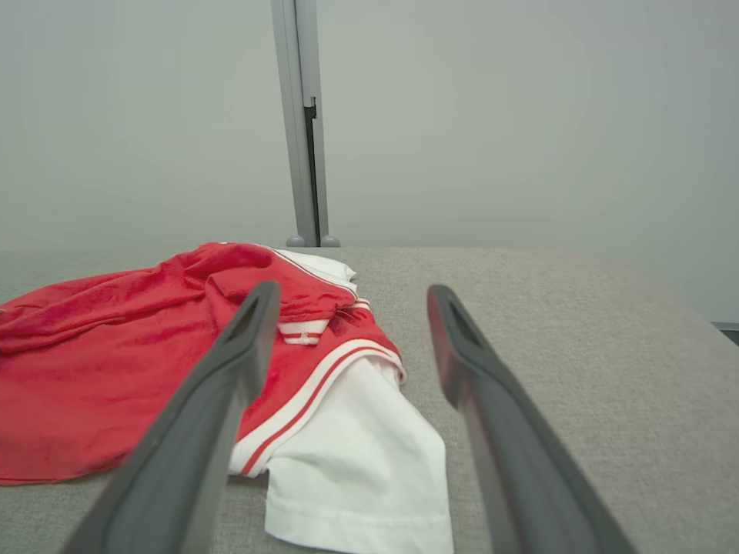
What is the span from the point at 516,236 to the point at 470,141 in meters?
0.21

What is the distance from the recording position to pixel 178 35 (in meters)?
0.58

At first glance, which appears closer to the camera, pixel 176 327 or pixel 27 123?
pixel 176 327

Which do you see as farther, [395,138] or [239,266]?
[395,138]

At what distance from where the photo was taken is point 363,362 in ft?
0.73

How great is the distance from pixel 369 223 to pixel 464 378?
0.67m

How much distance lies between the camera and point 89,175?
70.4 centimetres

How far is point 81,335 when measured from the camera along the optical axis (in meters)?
0.29

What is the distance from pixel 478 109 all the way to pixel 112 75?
0.62m

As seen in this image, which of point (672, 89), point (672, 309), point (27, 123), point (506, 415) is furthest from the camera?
point (27, 123)

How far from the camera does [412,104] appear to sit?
0.62 meters

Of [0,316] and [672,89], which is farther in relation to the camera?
[672,89]

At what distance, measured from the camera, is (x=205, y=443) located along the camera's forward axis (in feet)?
0.21

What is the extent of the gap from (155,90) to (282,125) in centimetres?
22.5

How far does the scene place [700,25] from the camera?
0.54m

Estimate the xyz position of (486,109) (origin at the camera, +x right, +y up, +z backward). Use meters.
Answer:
(0.192, 0.277, -0.620)

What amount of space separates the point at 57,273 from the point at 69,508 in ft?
1.03

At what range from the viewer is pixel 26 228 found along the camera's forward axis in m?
0.77

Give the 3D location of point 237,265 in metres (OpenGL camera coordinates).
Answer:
(-0.113, 0.010, -0.316)

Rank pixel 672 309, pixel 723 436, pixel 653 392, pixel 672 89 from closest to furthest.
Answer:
pixel 723 436 → pixel 653 392 → pixel 672 309 → pixel 672 89

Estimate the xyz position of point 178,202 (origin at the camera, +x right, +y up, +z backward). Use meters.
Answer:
(-0.379, 0.148, -0.728)

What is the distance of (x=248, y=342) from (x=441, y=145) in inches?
25.17

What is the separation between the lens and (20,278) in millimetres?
393
